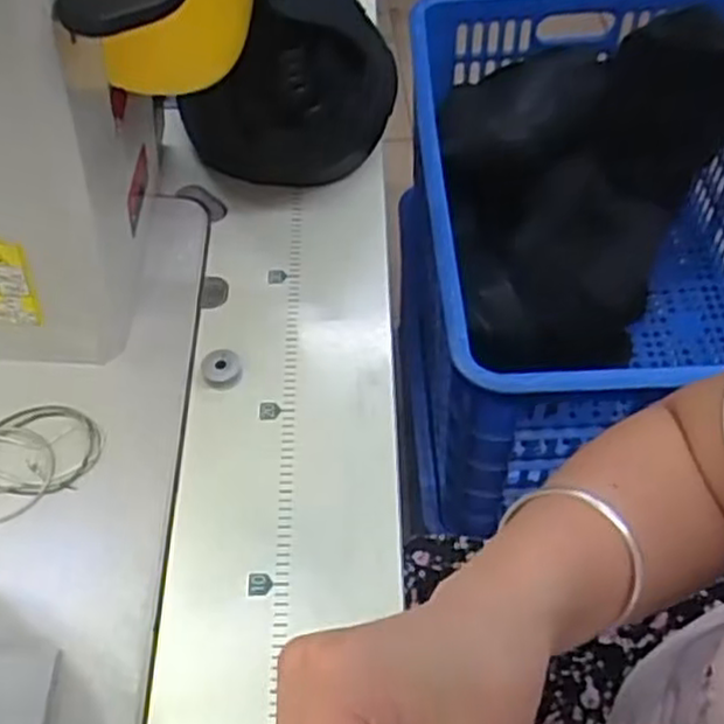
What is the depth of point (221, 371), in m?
0.47
